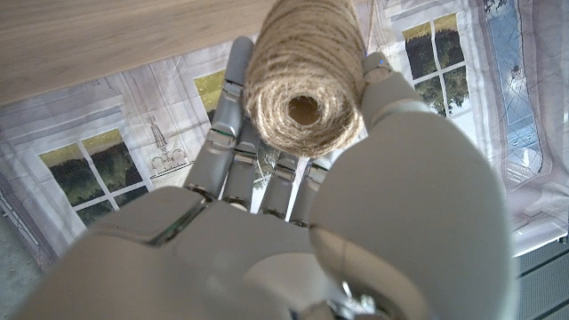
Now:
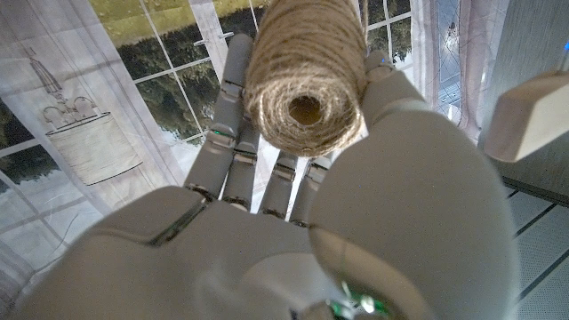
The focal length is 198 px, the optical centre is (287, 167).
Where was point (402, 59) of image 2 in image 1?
[459, 104]
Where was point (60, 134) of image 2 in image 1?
[159, 178]
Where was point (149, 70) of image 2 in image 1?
hidden
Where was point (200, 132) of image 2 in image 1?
[261, 176]
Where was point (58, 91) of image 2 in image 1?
[164, 145]
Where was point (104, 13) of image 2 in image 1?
[202, 89]
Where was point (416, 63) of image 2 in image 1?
[476, 108]
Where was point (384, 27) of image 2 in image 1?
[436, 77]
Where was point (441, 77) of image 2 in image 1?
[509, 120]
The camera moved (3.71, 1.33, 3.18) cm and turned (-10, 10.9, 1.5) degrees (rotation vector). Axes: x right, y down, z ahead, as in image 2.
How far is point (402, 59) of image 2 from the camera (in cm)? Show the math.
Same point in image 1: (459, 104)
Lens distortion: small, but non-square pixels can throw off triangulation
Estimated depth ≈ 57.5 cm
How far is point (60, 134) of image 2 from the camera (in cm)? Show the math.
Same point in image 1: (159, 178)
Lens distortion: small
With the camera's turn undone = (159, 178) rotated by (10, -10.9, -1.5) degrees = (96, 147)
Disparity in x = 96 − 60 = 36 px
Pixels from centre = 96 − 287 = -191 px
Depth = (focal length × move right − pixels from centre × move ahead) / disparity = (198 × 3.71 − (-191) × 3.18) / 36 = (734.58 − (-607.38)) / 36 = 1341.96 / 36 = 37.3 cm
